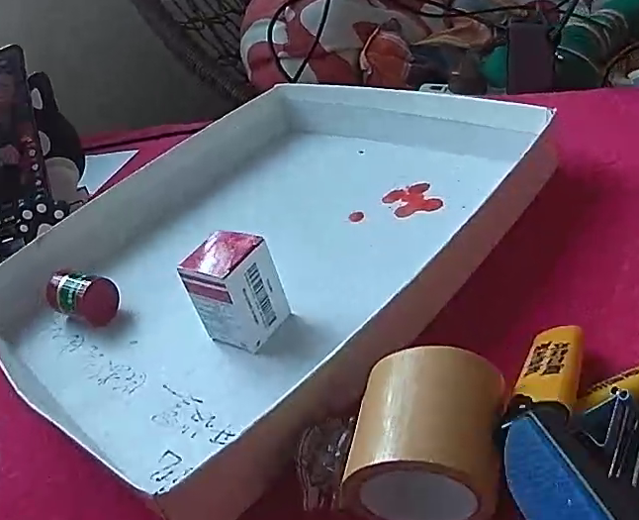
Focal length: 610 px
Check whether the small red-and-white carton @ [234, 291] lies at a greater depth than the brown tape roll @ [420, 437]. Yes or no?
yes
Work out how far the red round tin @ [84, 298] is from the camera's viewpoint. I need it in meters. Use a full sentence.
The red round tin @ [84, 298] appears at a camera distance of 0.340 meters.
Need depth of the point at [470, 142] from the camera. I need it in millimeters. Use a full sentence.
The z-distance from the camera to the point at [470, 142] is 390 millimeters.
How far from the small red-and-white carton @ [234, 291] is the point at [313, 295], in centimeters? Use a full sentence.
The Euclidean distance from the point at [313, 295] to the small red-and-white carton @ [234, 291] measures 5.7 centimeters.
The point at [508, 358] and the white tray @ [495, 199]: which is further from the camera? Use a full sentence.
Of the pair the point at [508, 358] and the white tray @ [495, 199], the one farther out is the white tray @ [495, 199].
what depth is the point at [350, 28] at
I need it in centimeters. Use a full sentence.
In camera coordinates, the point at [350, 28] has a depth of 55.2 centimeters.
